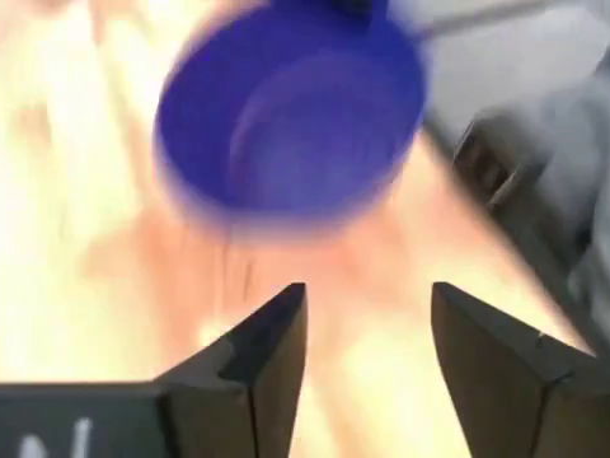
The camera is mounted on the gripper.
Prompt: Depth to the spot at pixel (352, 83), please.
Response: Depth: 180 mm.

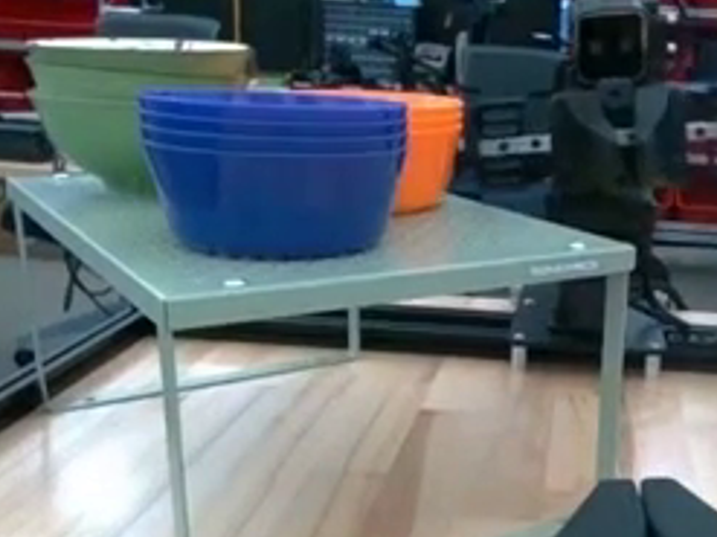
Prompt: Depth to the spot at pixel (602, 18), please.
Response: Depth: 573 mm.

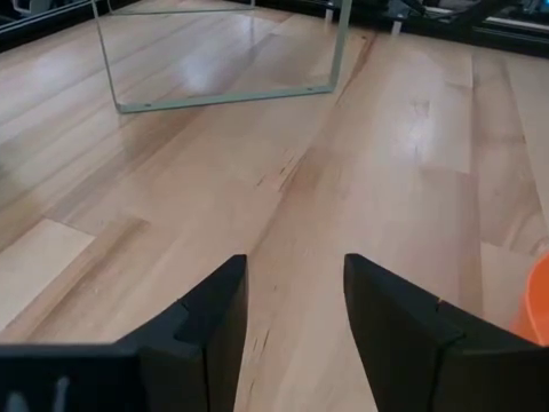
Prompt: Depth to the spot at pixel (359, 235), please.
Response: Depth: 247 mm.

